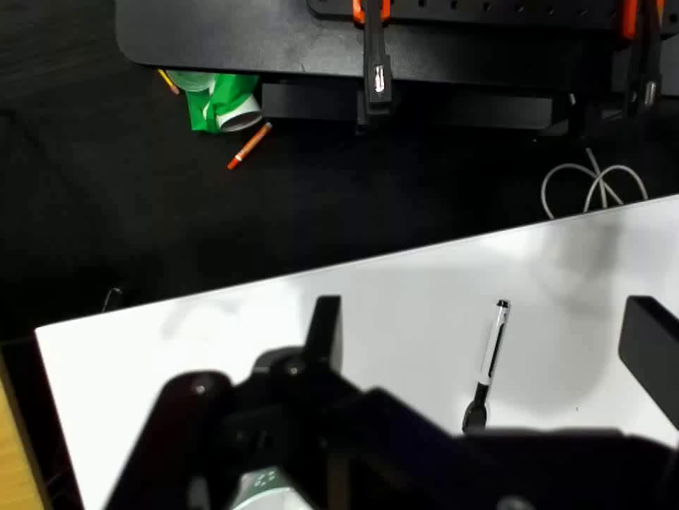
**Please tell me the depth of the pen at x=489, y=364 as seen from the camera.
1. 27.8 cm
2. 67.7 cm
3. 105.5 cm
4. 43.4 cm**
4

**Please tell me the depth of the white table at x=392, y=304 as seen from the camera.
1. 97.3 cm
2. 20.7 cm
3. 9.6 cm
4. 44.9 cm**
4

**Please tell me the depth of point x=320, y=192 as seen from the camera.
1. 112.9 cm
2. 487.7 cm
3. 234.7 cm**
1

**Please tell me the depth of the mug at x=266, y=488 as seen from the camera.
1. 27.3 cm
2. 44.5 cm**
2

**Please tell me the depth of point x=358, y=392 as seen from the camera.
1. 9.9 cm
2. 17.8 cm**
1

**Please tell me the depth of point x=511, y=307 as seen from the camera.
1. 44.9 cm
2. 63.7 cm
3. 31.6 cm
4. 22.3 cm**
1

